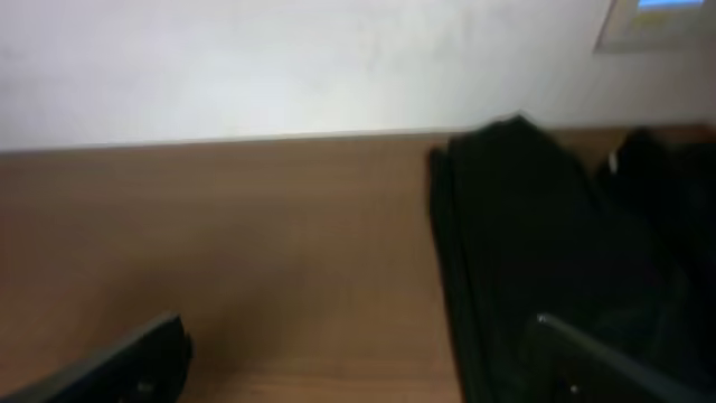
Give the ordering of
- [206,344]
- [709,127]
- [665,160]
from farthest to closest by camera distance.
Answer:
1. [709,127]
2. [665,160]
3. [206,344]

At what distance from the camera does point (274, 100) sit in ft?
1.96

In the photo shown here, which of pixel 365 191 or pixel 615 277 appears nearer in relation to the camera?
pixel 615 277

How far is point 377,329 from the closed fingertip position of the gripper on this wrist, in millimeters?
303

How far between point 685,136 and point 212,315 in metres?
0.76

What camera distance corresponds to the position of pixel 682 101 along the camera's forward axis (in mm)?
584

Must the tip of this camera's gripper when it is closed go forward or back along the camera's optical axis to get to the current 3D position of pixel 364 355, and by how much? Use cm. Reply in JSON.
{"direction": "forward", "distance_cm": 26.6}

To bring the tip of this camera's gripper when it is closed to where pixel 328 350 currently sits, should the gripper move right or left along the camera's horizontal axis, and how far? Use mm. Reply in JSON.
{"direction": "left", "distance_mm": 26}

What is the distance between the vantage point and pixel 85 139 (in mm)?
657

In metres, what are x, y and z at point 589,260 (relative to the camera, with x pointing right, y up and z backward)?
(0.265, -0.068, -0.408)

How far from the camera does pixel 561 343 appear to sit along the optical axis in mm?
79

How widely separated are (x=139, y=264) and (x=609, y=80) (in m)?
0.73

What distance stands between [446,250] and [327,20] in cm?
35.6

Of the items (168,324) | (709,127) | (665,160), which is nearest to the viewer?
(168,324)

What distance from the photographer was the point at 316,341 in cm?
37.3

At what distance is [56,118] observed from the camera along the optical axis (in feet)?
2.06

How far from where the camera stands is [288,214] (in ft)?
1.68

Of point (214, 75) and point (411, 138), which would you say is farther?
point (411, 138)

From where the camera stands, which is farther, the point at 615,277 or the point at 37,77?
the point at 37,77

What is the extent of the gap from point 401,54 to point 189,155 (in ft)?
1.29

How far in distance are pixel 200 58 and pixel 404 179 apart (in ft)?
1.19

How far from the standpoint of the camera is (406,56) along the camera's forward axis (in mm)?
546

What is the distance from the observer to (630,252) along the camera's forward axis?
0.41 m

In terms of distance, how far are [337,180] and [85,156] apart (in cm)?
47.1

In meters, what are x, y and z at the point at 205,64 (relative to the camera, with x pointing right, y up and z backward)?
(-0.231, 0.209, -0.557)

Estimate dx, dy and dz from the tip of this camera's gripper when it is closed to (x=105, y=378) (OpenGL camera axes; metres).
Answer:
(-0.045, 0.002, 0.030)

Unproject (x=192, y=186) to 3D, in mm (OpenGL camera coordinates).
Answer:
(-254, 22, -568)
